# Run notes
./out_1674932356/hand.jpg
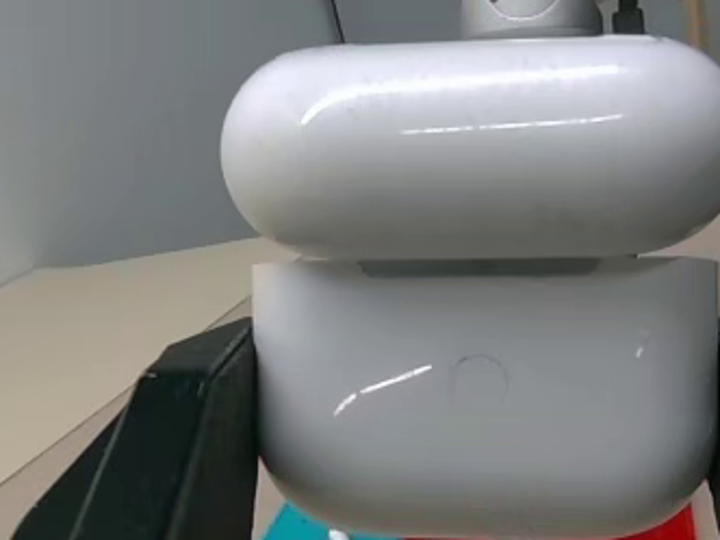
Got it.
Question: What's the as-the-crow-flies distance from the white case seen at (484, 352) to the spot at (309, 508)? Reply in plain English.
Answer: 26 mm or so.

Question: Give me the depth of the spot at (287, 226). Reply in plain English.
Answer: 83 mm, roughly.

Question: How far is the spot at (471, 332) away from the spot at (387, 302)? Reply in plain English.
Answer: Straight line: 9 mm.

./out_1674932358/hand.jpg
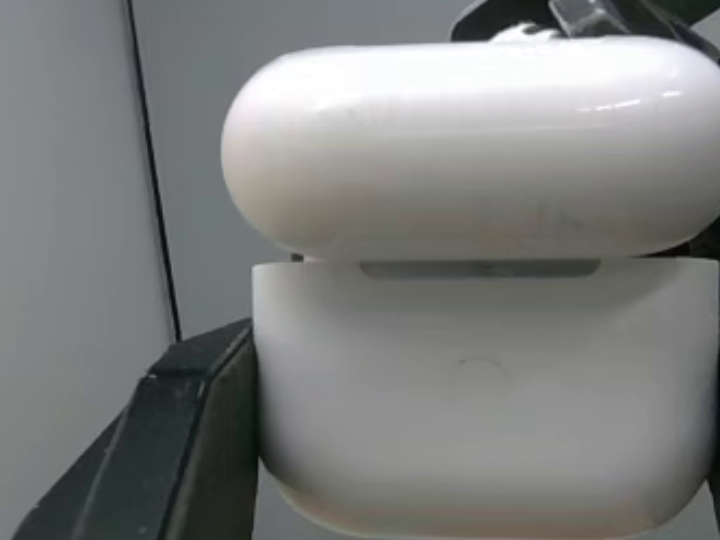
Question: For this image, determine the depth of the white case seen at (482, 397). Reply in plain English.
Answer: 88 mm or so.

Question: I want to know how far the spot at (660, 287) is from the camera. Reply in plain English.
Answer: The spot at (660, 287) sits about 84 mm away.

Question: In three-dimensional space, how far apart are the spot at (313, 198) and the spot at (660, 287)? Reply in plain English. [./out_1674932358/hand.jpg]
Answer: The distance is about 36 mm.

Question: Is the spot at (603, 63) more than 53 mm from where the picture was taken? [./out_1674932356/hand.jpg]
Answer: Yes

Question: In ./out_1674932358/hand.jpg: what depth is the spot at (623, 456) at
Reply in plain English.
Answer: Approximately 85 mm.

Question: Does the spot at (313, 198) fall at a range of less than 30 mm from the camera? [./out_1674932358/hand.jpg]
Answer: No

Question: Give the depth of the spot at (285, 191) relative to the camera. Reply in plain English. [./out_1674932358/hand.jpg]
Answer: Maybe 79 mm.

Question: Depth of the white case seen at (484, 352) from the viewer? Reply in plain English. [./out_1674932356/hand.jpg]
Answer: Roughly 87 mm from the viewpoint.

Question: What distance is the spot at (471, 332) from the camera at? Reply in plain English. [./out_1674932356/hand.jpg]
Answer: It's 87 mm away.

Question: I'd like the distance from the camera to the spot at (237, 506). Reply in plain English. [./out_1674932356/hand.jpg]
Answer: Close to 84 mm.

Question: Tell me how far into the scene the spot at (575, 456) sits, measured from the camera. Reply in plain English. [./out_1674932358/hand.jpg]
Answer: Close to 86 mm.

